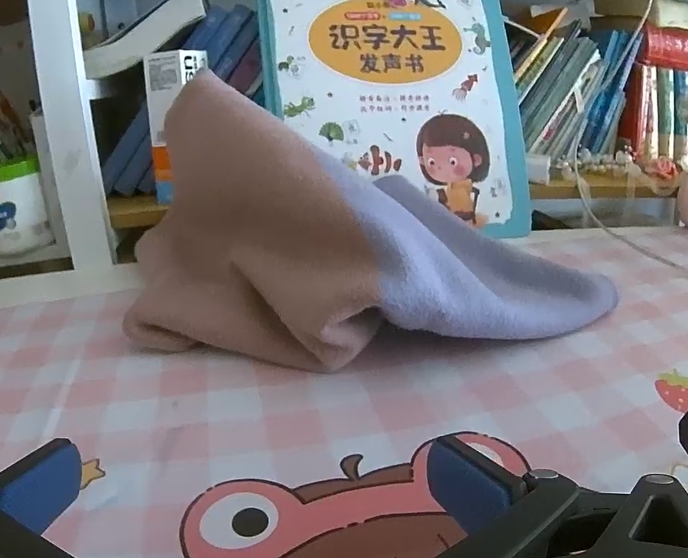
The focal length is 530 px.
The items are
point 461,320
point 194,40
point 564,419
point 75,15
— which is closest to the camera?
point 564,419

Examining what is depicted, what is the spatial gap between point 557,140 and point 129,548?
22.99 inches

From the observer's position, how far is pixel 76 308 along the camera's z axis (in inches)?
14.31

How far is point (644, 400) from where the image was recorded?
9.51 inches

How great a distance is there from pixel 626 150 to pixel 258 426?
0.54m

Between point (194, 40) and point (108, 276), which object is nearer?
point (108, 276)

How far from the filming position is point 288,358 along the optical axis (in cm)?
27.8

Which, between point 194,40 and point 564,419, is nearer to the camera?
point 564,419

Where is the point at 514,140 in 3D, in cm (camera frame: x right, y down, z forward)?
(16.6, -13.3, 48.5)

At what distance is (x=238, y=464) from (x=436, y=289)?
0.396 ft

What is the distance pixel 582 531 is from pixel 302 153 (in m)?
0.23

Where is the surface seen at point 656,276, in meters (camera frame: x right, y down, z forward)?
(0.265, -0.007, 0.394)

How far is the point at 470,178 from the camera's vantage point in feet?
1.57

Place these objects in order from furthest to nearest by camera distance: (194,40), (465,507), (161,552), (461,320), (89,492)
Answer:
(194,40) → (461,320) → (89,492) → (161,552) → (465,507)

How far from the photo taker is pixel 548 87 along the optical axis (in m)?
0.55

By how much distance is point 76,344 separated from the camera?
30.8 centimetres

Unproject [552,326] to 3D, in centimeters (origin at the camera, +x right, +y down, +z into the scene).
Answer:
(12.5, 2.6, 30.1)

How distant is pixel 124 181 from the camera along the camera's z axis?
50.1 centimetres

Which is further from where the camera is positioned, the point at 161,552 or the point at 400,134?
the point at 400,134

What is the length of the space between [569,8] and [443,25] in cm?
25.1

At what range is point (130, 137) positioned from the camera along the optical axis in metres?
0.49

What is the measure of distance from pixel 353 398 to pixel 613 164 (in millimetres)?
479

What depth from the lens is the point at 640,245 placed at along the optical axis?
46.7cm
